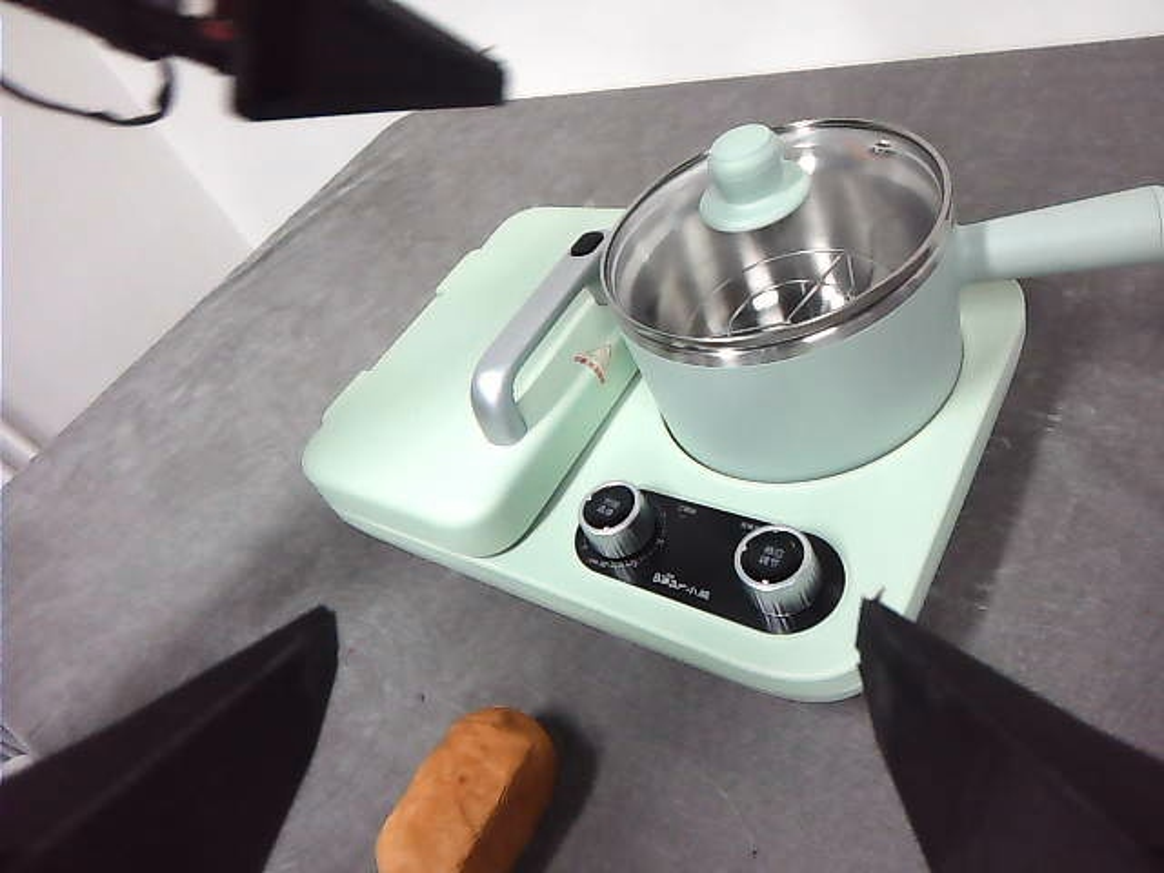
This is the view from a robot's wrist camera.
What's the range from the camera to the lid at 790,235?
34.8 centimeters
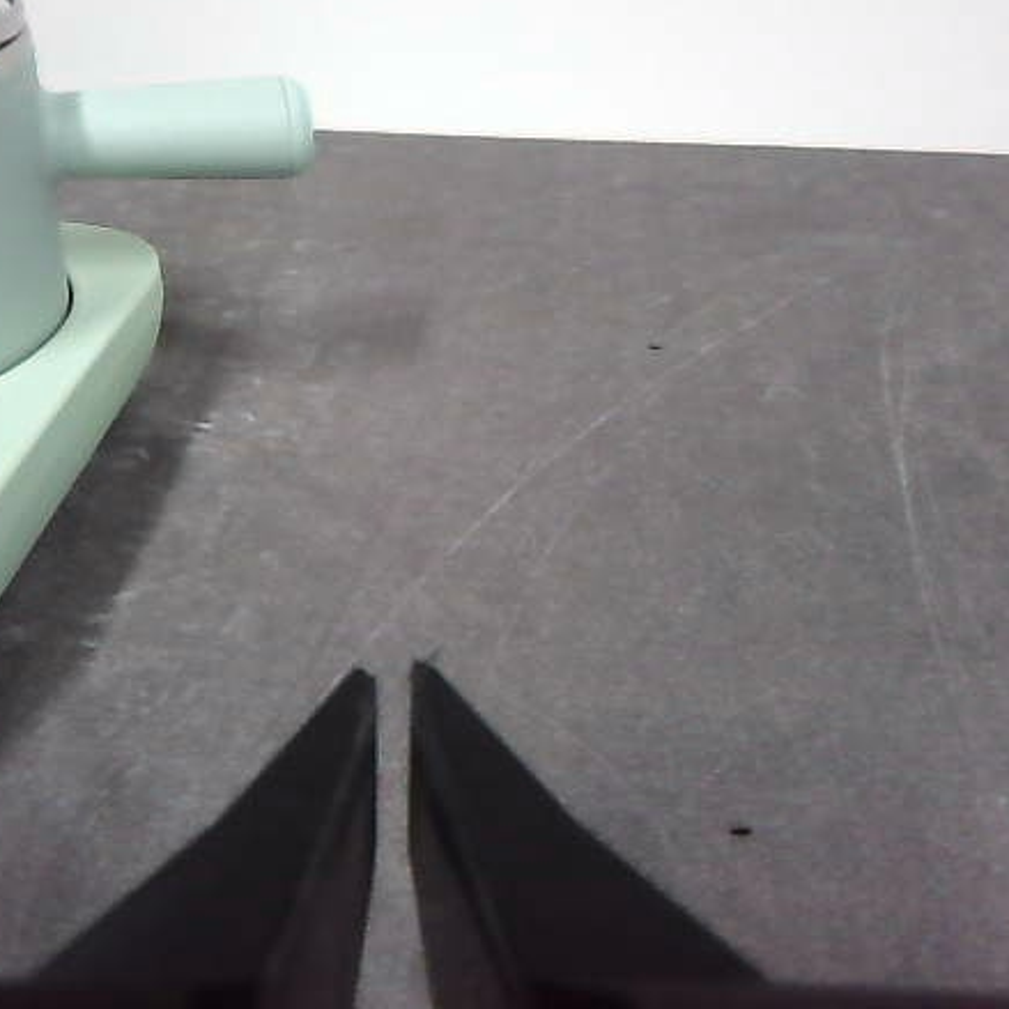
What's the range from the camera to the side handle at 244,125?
32.9 centimeters
